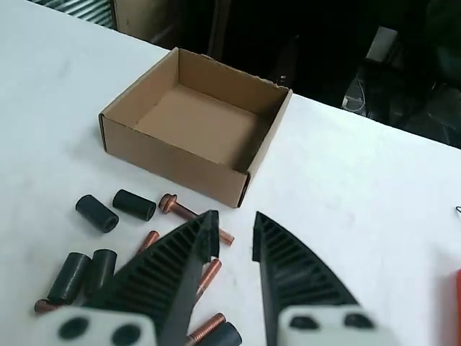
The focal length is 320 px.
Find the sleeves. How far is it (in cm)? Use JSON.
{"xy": [96, 213], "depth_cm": 27.0}
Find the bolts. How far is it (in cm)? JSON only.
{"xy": [180, 207], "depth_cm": 29.6}
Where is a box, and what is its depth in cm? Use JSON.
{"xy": [173, 162], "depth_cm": 30.1}
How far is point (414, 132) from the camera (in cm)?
158.3
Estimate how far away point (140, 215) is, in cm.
28.6
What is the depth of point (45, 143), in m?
0.327
